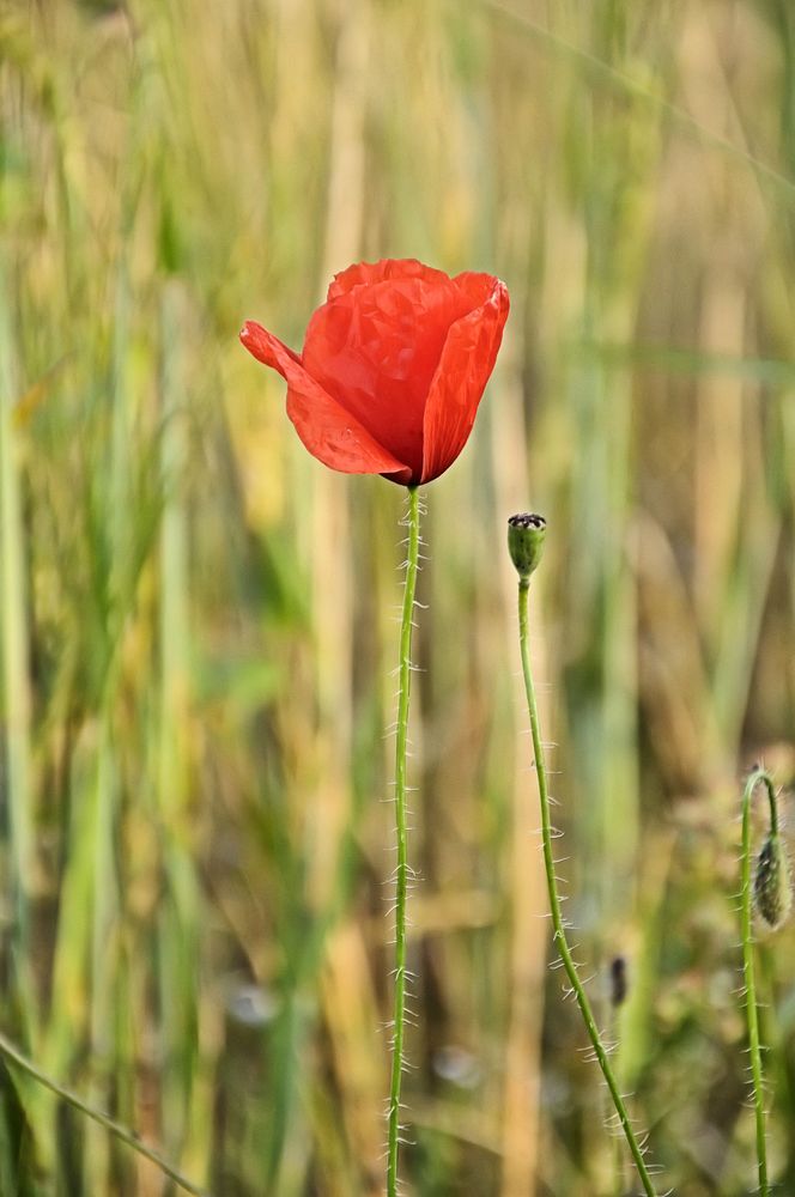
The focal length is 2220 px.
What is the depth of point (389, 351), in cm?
45.1
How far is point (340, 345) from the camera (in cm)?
45.3
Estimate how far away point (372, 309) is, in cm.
45.4
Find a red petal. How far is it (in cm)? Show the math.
Location: (463, 372)
Endpoints: (430, 480), (492, 279)
Size in pixels = √((492 - 430)² + (480 - 279)²) = 210 px
Actual size ≈ 4.2 cm
Distance from the camera = focal length × actual size / size in pixels = 2220 × 4.2 / 210 = 44.4 cm
